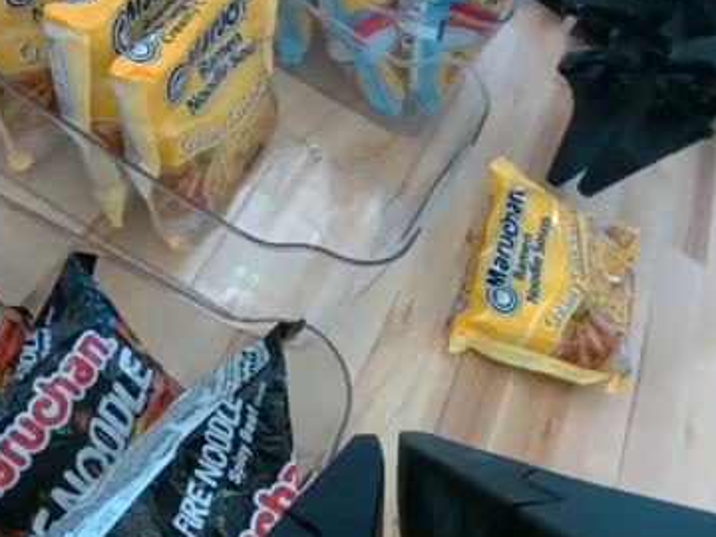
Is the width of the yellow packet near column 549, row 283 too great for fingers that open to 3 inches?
Yes
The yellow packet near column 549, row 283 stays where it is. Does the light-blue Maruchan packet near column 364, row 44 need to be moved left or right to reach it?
Right
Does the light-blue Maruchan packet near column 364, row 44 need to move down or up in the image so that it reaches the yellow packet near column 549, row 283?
Down
